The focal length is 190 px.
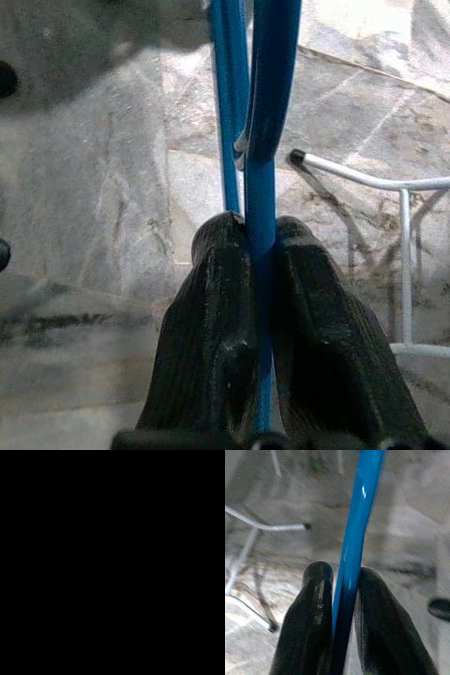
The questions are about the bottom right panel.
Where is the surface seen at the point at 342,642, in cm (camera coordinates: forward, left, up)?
(7.9, -0.2, -3.3)

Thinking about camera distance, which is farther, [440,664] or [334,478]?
[334,478]

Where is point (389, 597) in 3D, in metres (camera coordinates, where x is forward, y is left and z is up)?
(0.071, -0.019, -0.013)

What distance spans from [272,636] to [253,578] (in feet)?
0.926

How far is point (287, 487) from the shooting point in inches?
40.85

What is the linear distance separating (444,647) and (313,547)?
0.602m

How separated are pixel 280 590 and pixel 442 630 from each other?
0.619 m

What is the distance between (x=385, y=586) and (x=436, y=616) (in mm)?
669

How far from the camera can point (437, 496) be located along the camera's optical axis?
0.853 m

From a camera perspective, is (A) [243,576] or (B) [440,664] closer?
(B) [440,664]

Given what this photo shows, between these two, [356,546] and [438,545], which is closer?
[356,546]

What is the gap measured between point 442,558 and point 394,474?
1.537 ft

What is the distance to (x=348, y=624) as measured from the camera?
0.078 metres

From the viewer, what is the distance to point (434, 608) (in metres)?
0.648

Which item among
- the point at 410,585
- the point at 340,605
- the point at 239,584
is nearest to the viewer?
the point at 340,605

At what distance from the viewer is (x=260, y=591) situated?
832mm

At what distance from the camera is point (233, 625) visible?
0.799 m

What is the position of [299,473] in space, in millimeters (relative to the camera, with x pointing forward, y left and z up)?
(1061, 217, 501)

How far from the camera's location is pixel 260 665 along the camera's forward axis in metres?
0.707

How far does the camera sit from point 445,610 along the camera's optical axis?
631 millimetres

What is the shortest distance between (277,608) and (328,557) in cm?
30.0

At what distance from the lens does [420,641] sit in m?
0.063

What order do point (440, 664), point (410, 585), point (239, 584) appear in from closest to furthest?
point (440, 664) → point (410, 585) → point (239, 584)
